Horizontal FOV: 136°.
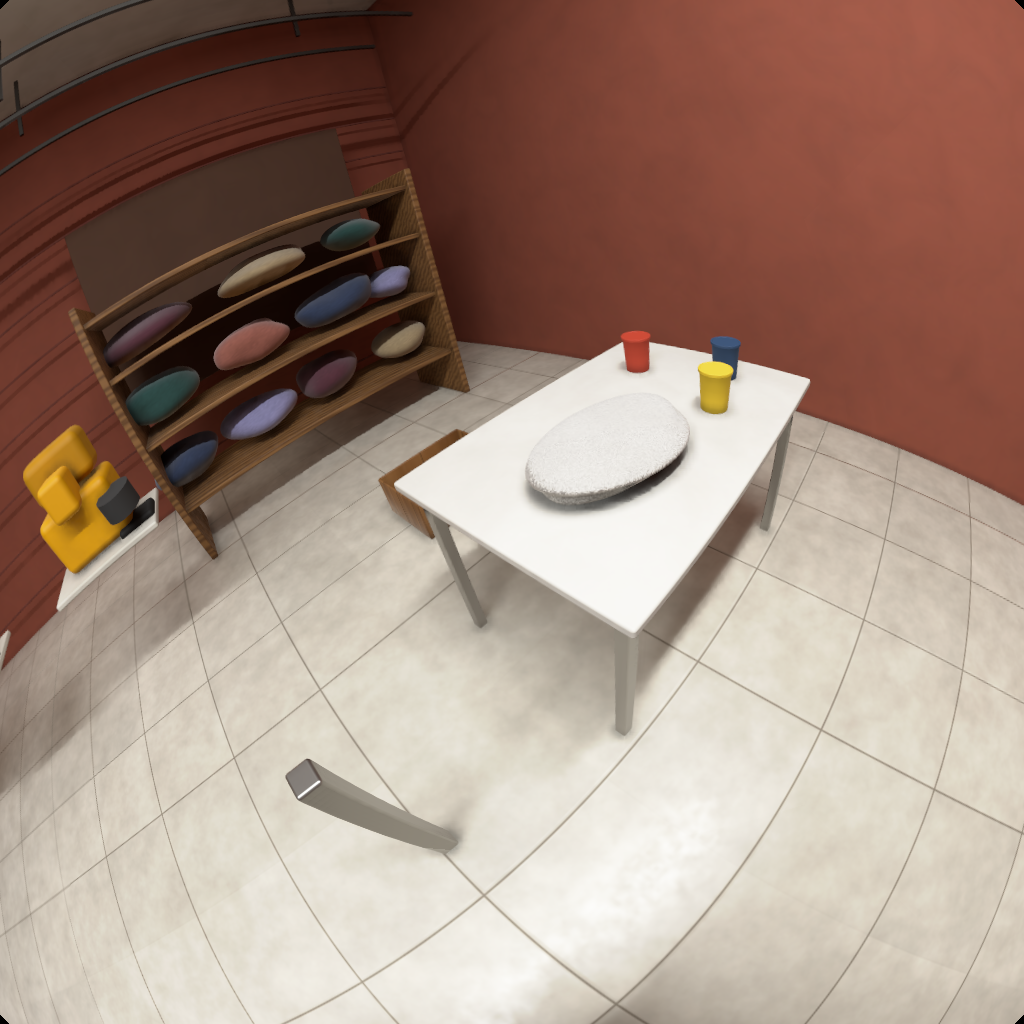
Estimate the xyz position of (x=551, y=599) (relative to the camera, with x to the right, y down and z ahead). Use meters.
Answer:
(0.153, 0.339, 1.650)

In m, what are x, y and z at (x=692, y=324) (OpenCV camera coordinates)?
(1.193, -1.239, 2.506)

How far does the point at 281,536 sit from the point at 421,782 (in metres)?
1.775

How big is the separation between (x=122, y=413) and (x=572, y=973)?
303.3 cm

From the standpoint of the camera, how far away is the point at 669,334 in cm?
268.6

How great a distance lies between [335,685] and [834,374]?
9.873 ft

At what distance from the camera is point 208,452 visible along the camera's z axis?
2.259 m

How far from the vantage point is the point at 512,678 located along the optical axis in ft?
4.656

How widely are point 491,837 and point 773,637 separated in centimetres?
113.5

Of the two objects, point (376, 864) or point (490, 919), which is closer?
point (490, 919)

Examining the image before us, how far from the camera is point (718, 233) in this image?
197.2cm

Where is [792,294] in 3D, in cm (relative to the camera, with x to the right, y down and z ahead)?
(159.1, -123.4, 187.8)

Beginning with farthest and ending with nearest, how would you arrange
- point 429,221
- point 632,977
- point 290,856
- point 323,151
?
point 429,221, point 323,151, point 290,856, point 632,977

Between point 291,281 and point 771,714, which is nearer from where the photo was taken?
point 771,714

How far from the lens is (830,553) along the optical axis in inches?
57.98

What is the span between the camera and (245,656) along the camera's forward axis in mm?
1690

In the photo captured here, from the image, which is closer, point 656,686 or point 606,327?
point 656,686

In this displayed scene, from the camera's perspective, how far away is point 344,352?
9.127ft

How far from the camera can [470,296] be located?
12.876 ft

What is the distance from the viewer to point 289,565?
2.136 m

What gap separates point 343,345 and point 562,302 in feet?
6.825

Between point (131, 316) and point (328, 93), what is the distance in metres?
2.563

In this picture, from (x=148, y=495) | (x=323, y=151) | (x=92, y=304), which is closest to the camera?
(x=148, y=495)
